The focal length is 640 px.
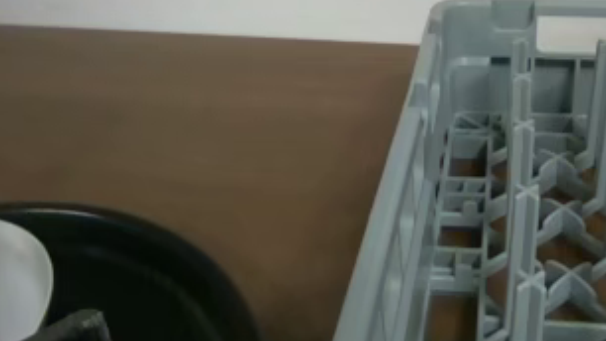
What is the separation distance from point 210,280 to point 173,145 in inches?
7.33

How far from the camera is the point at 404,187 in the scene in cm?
26.0

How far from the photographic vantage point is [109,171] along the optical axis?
49.4 centimetres

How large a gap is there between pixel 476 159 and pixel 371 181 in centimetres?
7.4

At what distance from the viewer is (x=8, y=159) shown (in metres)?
0.53

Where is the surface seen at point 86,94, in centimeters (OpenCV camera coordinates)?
(-18.9, -7.0, 61.1)

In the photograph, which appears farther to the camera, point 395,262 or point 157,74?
point 157,74

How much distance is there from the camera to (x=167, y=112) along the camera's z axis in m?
0.56

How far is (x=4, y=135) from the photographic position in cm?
56.1

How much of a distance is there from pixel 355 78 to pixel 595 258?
0.989ft

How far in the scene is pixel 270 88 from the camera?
0.58 metres

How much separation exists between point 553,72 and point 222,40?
0.36 m

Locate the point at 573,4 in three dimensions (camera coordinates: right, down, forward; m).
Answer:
(0.183, -0.112, 0.406)

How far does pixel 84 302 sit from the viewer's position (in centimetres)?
37.4

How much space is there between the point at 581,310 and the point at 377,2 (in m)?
0.40

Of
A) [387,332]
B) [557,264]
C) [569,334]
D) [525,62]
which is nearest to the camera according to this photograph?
[387,332]

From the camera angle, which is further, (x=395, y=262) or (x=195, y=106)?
(x=195, y=106)

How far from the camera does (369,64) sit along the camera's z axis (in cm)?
60.3

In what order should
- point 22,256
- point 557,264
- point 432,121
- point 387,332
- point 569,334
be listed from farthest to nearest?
1. point 22,256
2. point 432,121
3. point 557,264
4. point 569,334
5. point 387,332

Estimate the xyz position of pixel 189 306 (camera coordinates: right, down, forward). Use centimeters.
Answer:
(-5.6, 6.9, 35.5)

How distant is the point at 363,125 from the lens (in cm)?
50.8

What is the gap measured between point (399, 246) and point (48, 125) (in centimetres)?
40.6

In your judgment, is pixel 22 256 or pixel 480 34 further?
pixel 480 34
